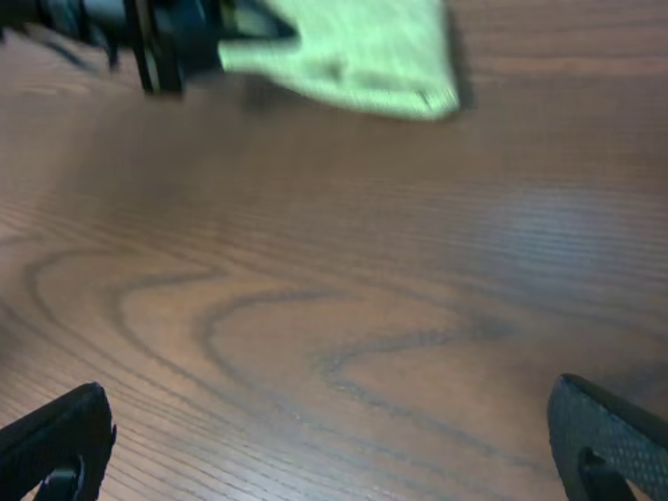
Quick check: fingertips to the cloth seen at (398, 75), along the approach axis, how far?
26.8 centimeters
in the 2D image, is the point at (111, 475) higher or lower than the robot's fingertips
lower
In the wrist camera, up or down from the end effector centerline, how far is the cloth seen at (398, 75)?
5.0 centimeters up
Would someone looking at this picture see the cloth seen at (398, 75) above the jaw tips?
yes
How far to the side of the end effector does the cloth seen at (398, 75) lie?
5.4 centimeters to the right
